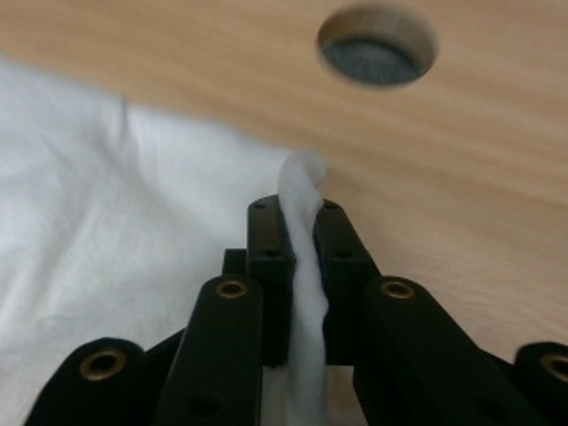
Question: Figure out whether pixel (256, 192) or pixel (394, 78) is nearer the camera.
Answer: The nearer to the camera, of pixel (394, 78) and pixel (256, 192), is pixel (256, 192).

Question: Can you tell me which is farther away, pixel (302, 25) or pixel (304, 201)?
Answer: Ranking pixel (302, 25) and pixel (304, 201) by depth, the farther comes out as pixel (302, 25).

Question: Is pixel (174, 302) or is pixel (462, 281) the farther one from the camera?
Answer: Between pixel (174, 302) and pixel (462, 281), the object deeper in the scene is pixel (462, 281).

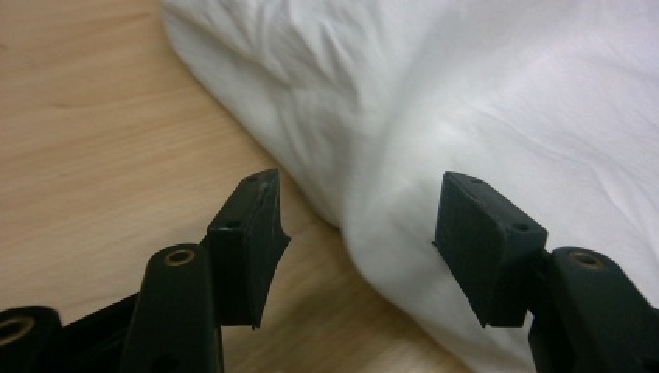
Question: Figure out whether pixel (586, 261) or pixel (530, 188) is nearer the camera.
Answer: The nearer to the camera, of pixel (530, 188) and pixel (586, 261), is pixel (586, 261).

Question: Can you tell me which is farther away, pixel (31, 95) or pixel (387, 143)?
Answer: Ranking pixel (31, 95) and pixel (387, 143) by depth, the farther comes out as pixel (31, 95).

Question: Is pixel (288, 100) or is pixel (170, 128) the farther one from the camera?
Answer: Between pixel (288, 100) and pixel (170, 128), the object deeper in the scene is pixel (170, 128).

